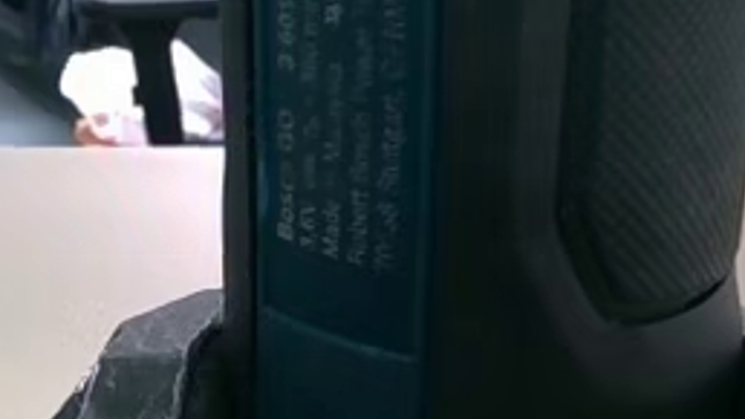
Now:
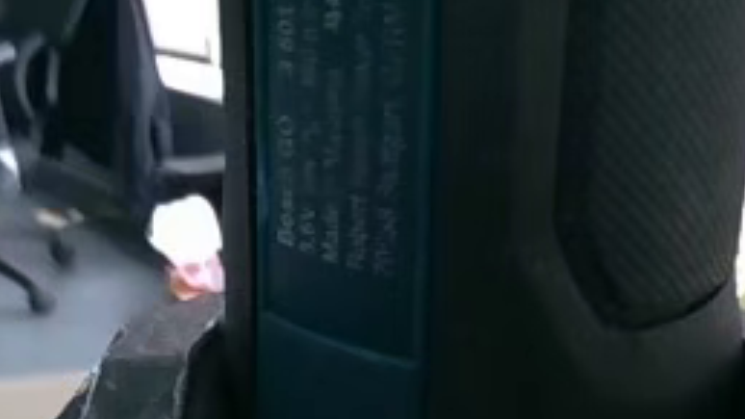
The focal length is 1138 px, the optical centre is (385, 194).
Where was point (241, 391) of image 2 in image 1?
on the gripper
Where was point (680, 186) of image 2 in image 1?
on the gripper
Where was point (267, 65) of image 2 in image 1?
on the gripper
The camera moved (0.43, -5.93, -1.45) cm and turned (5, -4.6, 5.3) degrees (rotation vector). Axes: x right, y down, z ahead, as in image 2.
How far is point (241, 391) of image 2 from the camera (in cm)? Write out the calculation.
In image 1: it moves with the camera, so can't triangulate
Estimated depth: about 8.0 cm
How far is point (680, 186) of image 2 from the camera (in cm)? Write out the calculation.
In image 1: it moves with the camera, so can't triangulate
Estimated depth: about 6.8 cm
